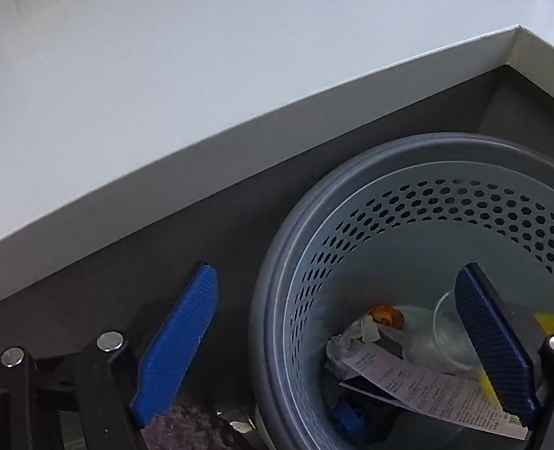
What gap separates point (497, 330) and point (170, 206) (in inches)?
5.80

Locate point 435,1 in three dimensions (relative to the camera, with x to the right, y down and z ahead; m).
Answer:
(0.115, -0.165, 0.223)

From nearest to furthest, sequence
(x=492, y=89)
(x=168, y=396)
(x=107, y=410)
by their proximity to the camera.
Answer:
(x=107, y=410) → (x=168, y=396) → (x=492, y=89)

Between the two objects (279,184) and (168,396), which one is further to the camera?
(279,184)

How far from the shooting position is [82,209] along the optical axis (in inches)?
5.85

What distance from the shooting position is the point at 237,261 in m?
0.253

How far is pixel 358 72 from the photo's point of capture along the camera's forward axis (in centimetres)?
17.4

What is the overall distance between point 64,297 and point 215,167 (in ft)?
0.376

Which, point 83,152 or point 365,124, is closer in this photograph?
point 83,152

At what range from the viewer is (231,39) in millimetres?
200

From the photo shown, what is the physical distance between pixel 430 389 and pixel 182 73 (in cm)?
32.3

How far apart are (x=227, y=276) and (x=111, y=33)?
0.192 metres

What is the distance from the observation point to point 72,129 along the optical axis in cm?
16.7

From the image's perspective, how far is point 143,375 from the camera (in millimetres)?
74

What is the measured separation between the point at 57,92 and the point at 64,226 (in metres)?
0.095

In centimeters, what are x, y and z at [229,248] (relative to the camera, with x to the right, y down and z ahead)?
(-3.1, 1.5, 23.7)

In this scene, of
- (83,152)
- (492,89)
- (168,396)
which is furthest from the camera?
(492,89)

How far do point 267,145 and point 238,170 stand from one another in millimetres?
19

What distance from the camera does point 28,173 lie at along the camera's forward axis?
0.504 feet

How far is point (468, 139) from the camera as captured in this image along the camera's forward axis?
0.751 ft

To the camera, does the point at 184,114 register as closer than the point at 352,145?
Yes

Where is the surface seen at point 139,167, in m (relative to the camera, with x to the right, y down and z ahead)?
(-0.059, -0.022, 0.149)

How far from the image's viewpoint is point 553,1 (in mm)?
237
